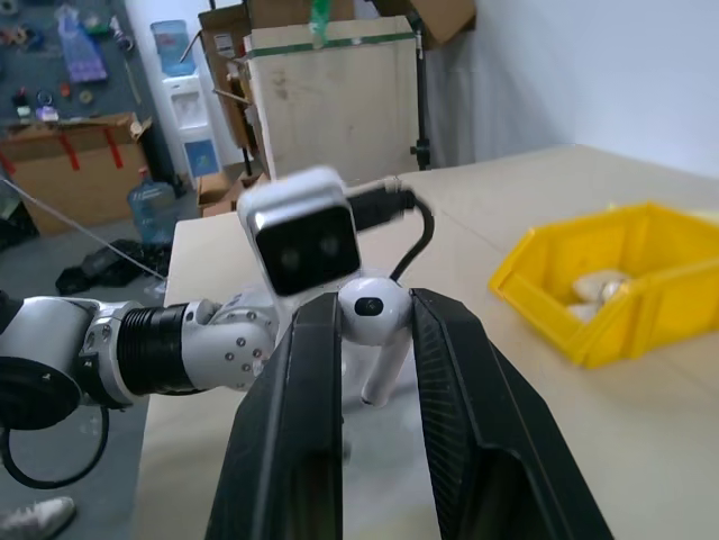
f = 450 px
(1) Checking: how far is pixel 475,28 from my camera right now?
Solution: 111.7 centimeters
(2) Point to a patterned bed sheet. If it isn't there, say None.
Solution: None
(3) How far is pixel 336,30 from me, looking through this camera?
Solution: 103.7 centimeters
